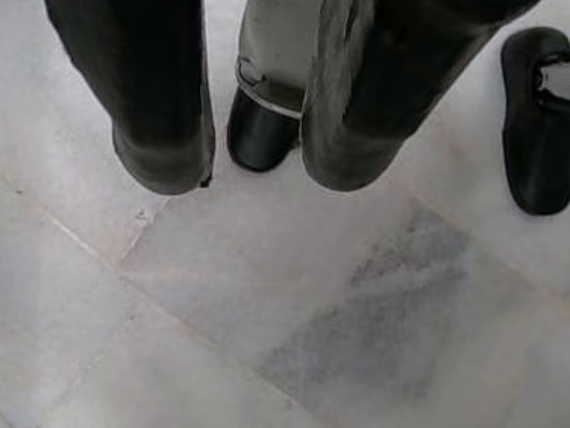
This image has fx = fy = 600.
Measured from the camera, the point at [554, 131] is 605 millimetres away.
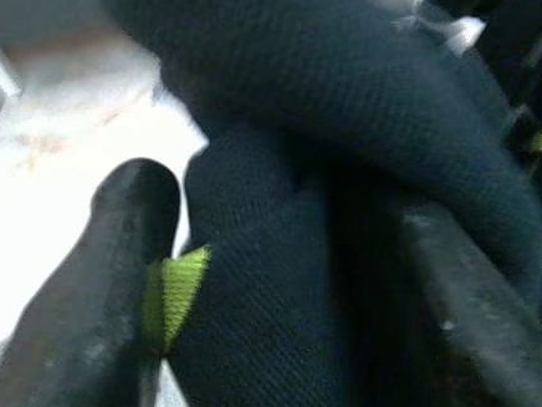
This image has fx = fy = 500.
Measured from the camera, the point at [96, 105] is 1017 millimetres away.
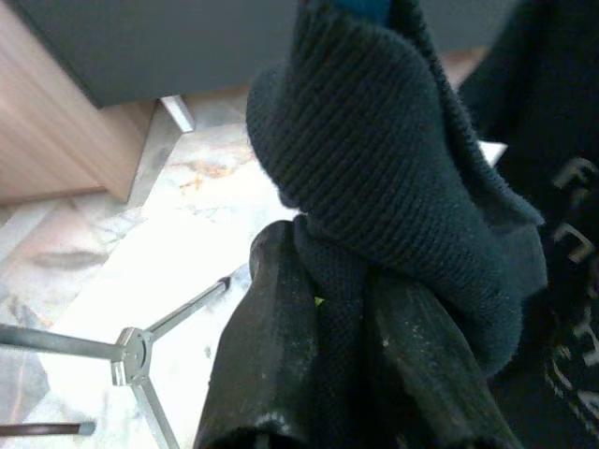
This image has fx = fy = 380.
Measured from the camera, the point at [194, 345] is 802 millimetres away.
